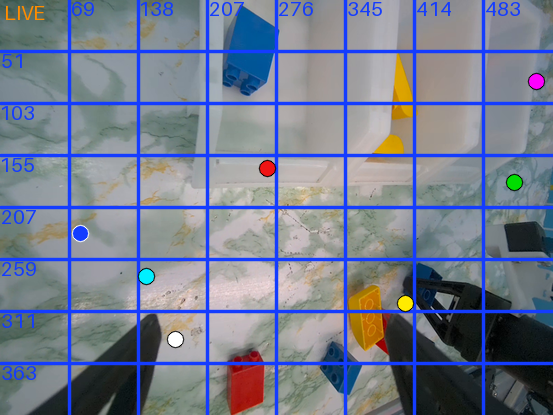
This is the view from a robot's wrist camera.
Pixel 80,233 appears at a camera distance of 159 millimeters.
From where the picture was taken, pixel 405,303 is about 340 millimeters away.
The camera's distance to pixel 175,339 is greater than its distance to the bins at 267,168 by 34 millimeters.
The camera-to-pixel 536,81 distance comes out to 437 millimeters.
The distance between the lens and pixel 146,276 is 183 millimeters.
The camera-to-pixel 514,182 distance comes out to 446 millimeters.
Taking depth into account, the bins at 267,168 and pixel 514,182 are 536 millimeters apart.
